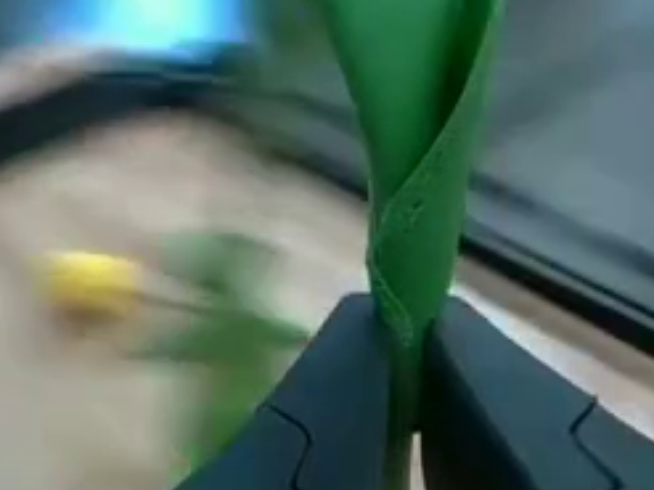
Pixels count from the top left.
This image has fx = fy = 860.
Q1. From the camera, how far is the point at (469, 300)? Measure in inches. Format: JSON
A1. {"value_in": 20.0}

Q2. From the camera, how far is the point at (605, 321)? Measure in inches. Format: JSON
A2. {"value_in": 18.9}

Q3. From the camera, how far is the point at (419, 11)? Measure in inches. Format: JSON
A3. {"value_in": 3.7}

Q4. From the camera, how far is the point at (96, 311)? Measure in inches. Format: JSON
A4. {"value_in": 19.9}

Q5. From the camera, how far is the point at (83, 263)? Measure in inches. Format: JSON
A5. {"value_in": 19.4}

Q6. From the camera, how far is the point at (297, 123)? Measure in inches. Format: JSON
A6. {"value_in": 25.8}

